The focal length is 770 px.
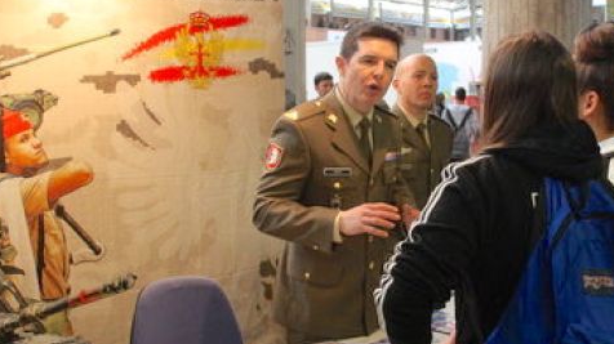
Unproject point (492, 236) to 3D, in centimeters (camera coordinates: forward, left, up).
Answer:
(121, -30, -10)

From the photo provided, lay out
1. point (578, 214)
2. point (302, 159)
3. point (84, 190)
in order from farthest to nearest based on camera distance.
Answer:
1. point (84, 190)
2. point (302, 159)
3. point (578, 214)

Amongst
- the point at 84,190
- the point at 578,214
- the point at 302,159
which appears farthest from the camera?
the point at 84,190

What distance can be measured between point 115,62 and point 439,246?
8.32 feet

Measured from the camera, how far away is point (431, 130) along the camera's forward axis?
158 inches

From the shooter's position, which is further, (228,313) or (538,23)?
(538,23)

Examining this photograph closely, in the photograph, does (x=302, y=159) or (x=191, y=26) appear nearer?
(x=302, y=159)

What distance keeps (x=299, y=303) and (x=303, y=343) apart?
13cm

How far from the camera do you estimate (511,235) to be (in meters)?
1.20

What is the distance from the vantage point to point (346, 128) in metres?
2.46

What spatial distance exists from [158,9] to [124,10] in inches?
6.6

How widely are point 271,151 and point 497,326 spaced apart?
1311 mm

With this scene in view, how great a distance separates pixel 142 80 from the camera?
3.54m

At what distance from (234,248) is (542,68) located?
2.78m

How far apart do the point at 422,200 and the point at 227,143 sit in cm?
111

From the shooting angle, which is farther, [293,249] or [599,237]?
[293,249]

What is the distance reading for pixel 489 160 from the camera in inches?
49.2

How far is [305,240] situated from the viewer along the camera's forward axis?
7.33 feet

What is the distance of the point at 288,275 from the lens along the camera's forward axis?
8.14 feet

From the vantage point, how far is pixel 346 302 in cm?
236

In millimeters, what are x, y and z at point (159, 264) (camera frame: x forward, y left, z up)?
(3630, 681, -432)

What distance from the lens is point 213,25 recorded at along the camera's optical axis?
12.3ft

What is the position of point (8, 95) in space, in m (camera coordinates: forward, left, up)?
(3.14, 1.16, 0.30)
